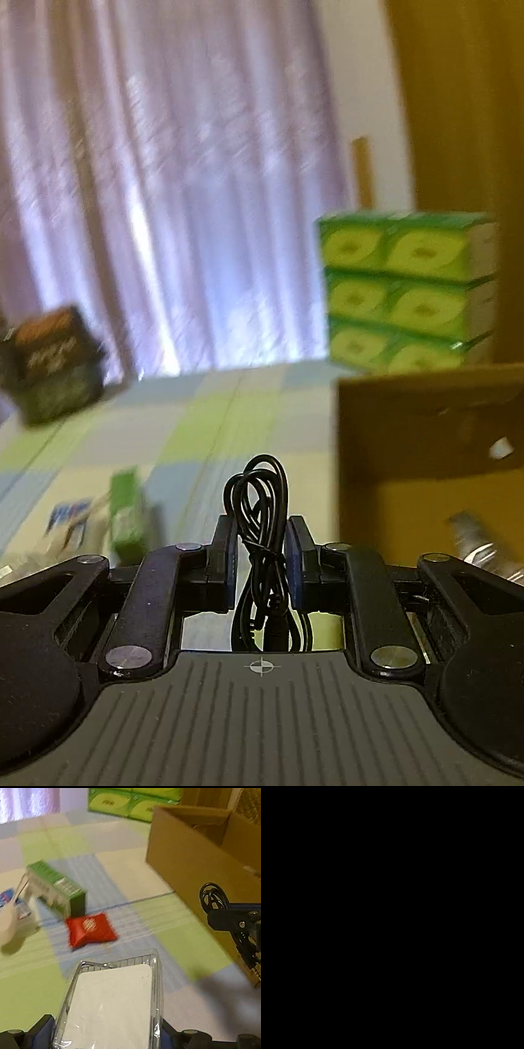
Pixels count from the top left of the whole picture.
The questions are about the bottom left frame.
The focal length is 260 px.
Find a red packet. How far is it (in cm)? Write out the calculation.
Pixel: (90, 931)
Endpoints: (68, 934), (110, 925)
Size in the image = √((110 − 68)² + (934 − 925)²) = 43 px
Real size ≈ 6.2 cm
Distance = focal length × real size ÷ size in the image = 260 × 6.2 ÷ 43 = 37.5 cm
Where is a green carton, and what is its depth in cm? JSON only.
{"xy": [56, 889], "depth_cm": 34.4}
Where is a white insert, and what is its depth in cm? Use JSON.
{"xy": [112, 1013], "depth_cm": 14.3}
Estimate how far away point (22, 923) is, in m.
0.34
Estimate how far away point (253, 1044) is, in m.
0.08
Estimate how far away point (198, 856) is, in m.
0.35
